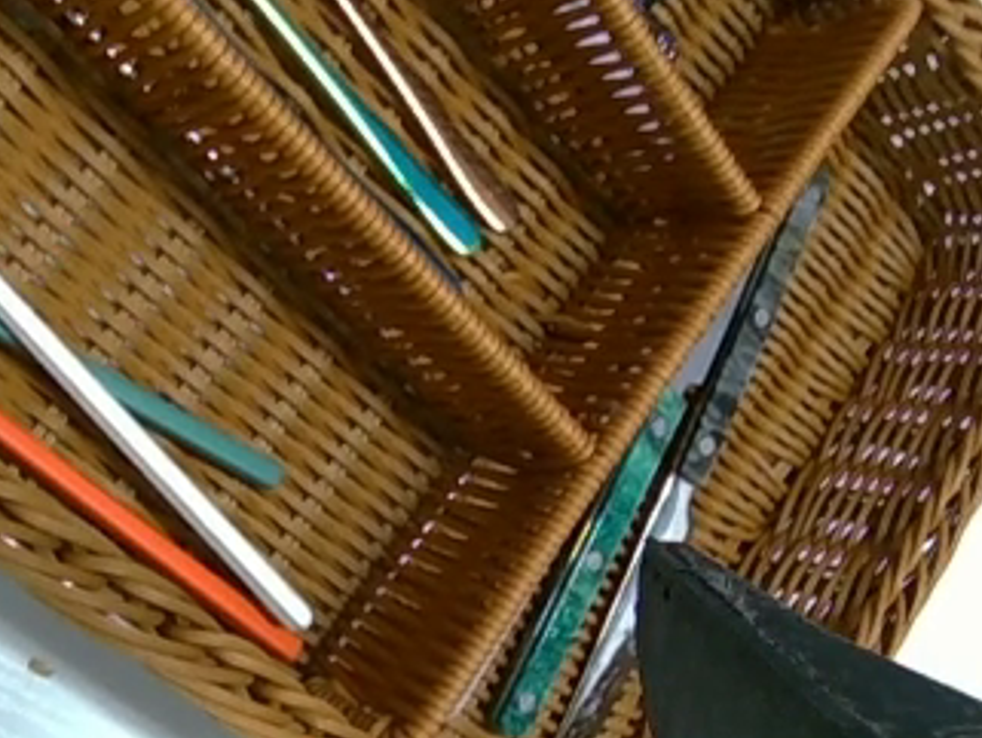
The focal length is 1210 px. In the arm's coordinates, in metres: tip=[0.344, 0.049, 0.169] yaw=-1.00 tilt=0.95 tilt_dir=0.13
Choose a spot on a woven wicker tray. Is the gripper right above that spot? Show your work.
Woven wicker tray: at (977, 295)
Going straight down, the gripper lands at: (53, 488)
Gap right in the picture ≈ 0.318 m
Gap up in the picture ≈ 0.047 m
Picture right, in the arm's axes = (cos(yaw), sin(yaw)) = (cos(-1.00), sin(-1.00)) = (0.540, -0.841)
Picture up, in the arm's axes = (-sin(yaw), cos(yaw)) = (0.841, 0.540)
Move = gap right · picture right + gap up · picture up = 0.318 · (0.540, -0.841) + 0.047 · (0.841, 0.540) = (0.211, -0.242) m
Target = tip + move = (0.344, 0.049) + (0.211, -0.242) = (0.555, -0.193) m
Distance to move = √(0.211² + (-0.242)²) = 0.321 m
Lined up (within 0.02 m)? 0.321 ≥ 0.02, so no
